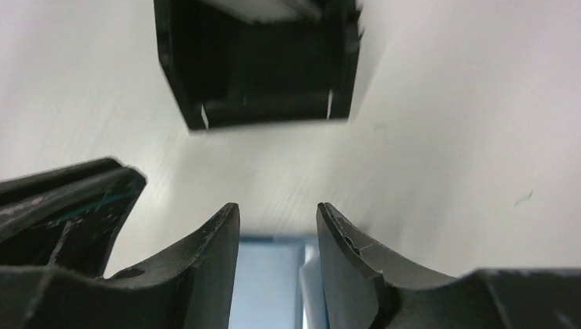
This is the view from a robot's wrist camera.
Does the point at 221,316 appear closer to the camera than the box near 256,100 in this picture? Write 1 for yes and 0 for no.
1
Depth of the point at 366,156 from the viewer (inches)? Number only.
11.1
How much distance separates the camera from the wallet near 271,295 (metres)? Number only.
0.265
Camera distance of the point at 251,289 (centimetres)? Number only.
26.6
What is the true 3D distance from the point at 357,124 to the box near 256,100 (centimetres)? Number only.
9.0
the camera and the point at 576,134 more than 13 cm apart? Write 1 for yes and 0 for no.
1
